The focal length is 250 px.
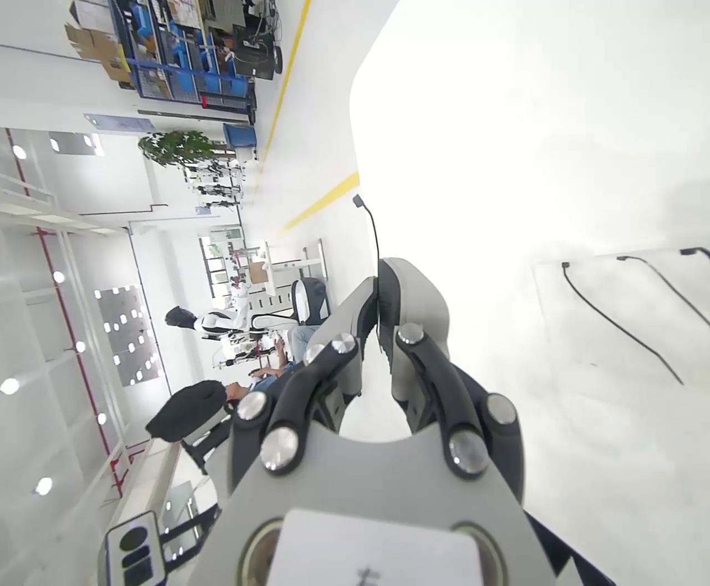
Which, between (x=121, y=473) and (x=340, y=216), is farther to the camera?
(x=121, y=473)

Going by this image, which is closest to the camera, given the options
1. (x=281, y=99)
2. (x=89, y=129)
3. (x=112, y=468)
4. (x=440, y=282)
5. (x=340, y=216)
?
(x=440, y=282)

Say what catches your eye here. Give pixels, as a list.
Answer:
- zip tie (359, 201)

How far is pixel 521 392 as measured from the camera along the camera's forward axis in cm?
24.4

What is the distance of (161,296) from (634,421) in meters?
7.077

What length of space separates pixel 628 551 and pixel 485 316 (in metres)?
0.203

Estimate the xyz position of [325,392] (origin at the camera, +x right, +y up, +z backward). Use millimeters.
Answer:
(-15, -36, -75)

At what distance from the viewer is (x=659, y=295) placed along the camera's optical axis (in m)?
0.152

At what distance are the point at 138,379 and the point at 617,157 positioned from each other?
7.710 meters

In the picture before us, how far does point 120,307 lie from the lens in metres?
5.190

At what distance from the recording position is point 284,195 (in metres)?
3.722

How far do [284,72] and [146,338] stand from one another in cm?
598.3

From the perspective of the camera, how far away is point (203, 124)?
4.296 metres

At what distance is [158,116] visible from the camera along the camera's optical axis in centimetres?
386.7

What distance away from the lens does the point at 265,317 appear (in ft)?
9.394

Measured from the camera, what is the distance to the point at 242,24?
108.25 inches

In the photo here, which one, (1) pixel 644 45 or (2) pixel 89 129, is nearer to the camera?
(1) pixel 644 45

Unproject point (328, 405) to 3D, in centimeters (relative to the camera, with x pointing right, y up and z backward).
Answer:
(-1.5, -4.0, -7.6)
